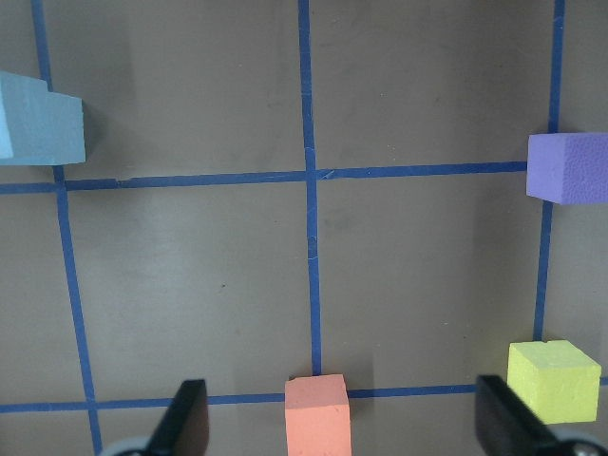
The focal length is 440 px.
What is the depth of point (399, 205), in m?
0.439
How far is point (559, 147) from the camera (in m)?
0.379
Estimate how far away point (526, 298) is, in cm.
45.9
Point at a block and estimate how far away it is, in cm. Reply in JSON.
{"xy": [552, 375], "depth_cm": 41.0}
